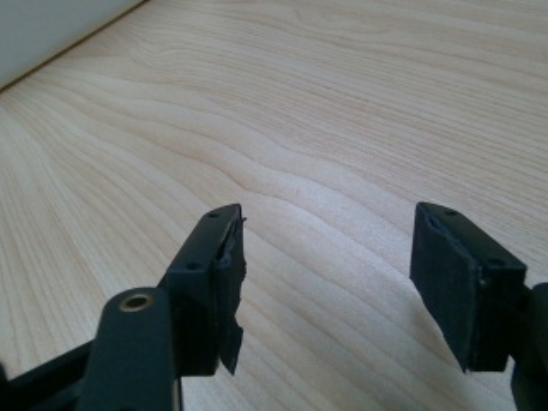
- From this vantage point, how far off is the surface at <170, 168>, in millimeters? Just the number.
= 186
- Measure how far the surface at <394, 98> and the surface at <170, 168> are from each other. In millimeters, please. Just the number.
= 113
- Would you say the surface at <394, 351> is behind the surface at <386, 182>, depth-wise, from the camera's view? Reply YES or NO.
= NO
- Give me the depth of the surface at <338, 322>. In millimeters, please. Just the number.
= 116
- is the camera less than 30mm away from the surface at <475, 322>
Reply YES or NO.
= NO
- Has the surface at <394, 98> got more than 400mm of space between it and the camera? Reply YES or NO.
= NO
